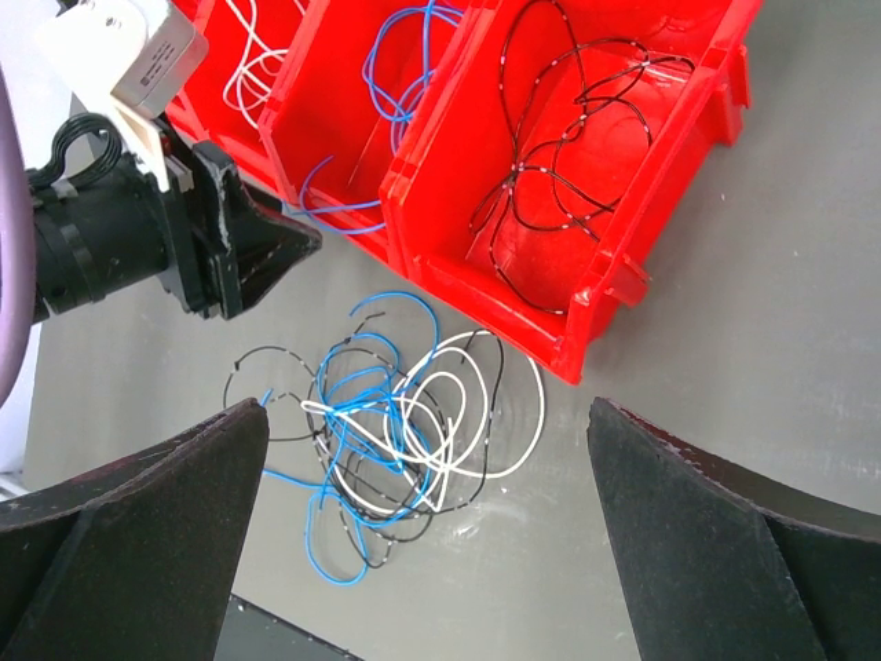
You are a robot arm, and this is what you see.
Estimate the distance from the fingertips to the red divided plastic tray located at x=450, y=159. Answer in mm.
About 177mm

